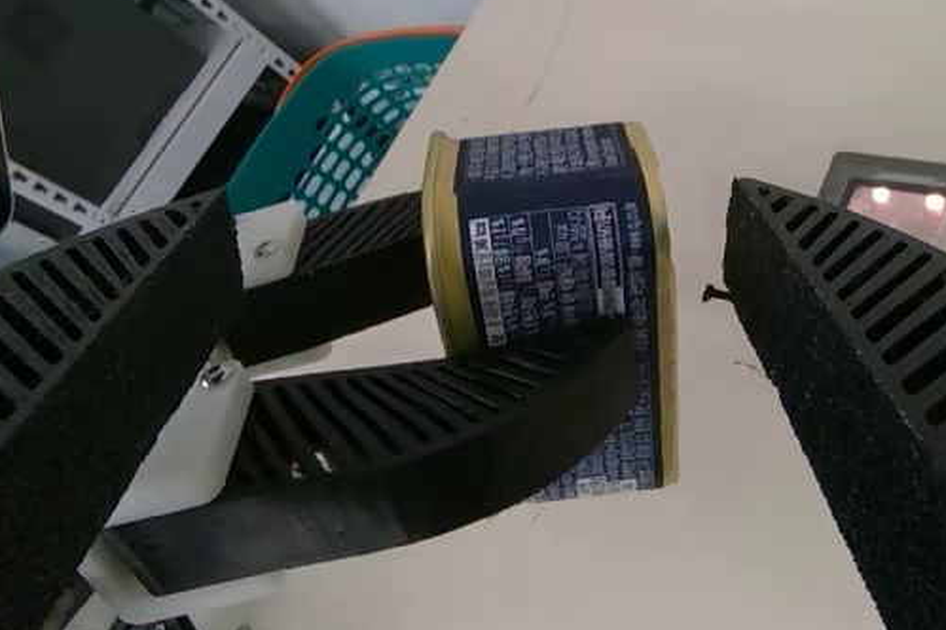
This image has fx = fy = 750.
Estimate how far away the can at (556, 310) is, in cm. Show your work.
Real size ~ 5.0 cm
Opposite edges: (439, 321), (673, 300)
Size in the image = sqrt((673 - 439)**2 + (321 - 300)**2) = 235 px
Depth = focal length * real size / size in the image = 750 * 5.0 / 235 = 16.0 cm
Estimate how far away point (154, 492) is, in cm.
13.6
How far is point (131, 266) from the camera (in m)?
0.097
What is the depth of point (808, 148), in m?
0.392
